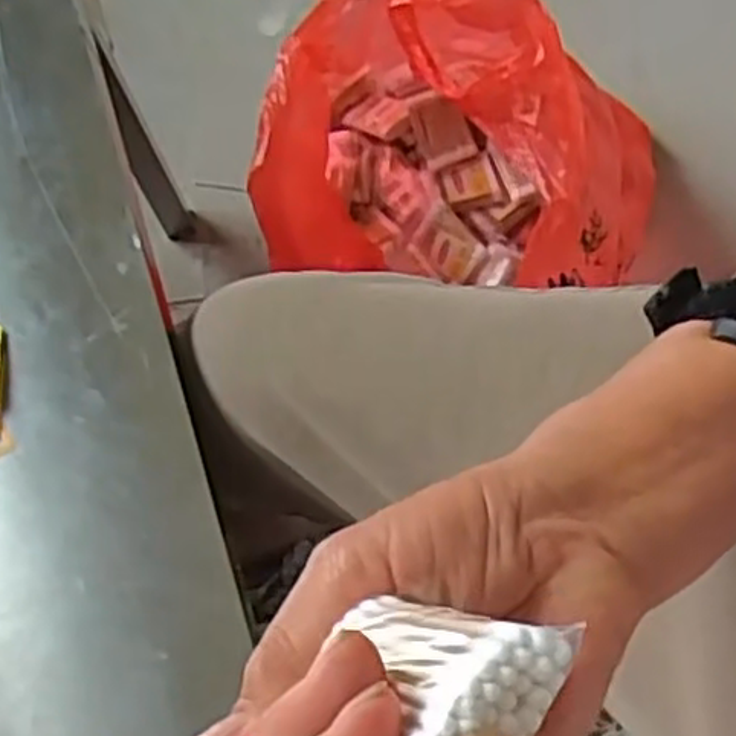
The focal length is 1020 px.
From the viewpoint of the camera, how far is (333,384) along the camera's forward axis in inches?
19.62

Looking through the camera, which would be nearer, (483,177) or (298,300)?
(298,300)

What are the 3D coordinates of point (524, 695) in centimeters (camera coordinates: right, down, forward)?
(2.8, 5.8, 17.3)

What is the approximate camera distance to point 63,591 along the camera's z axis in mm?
492

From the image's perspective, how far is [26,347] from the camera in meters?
0.548

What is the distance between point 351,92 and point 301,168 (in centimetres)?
17.5

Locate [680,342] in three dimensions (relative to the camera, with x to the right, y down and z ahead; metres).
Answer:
(0.089, -0.006, 0.293)

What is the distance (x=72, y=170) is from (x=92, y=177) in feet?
0.037

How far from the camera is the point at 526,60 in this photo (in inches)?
31.99

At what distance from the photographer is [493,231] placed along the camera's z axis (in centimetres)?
106.1

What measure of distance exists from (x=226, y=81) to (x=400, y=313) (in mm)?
751

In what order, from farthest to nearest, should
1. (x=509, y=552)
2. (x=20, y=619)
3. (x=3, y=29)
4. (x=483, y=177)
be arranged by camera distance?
(x=483, y=177) → (x=3, y=29) → (x=20, y=619) → (x=509, y=552)

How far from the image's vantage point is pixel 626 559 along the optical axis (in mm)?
256

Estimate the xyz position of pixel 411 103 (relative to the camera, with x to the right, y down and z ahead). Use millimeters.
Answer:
(43, -257, 1049)

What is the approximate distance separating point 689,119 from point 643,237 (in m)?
0.149

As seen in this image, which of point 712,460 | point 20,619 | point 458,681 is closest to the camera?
point 458,681

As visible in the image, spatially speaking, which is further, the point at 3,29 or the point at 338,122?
the point at 338,122

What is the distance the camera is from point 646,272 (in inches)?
40.66

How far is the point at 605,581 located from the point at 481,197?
838 millimetres

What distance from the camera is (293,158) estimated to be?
946mm

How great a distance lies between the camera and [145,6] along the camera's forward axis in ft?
3.779

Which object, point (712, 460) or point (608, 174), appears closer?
point (712, 460)

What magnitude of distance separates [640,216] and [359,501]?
24.10 inches
